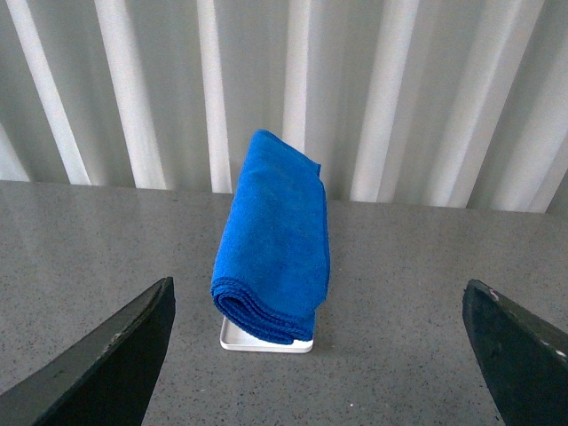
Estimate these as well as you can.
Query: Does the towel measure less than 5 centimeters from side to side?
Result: no
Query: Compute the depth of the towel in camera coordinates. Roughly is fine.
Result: 32 centimeters
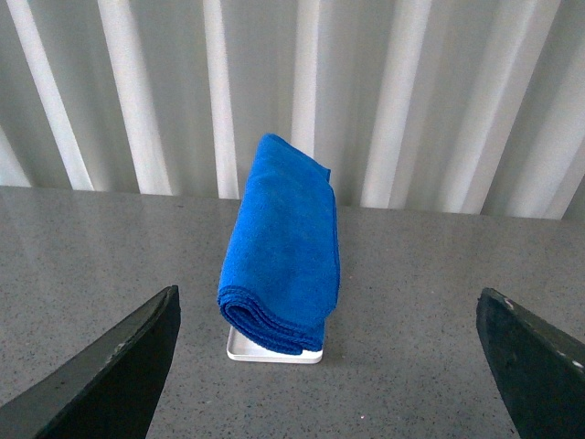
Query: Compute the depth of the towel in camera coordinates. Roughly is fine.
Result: 32 centimeters
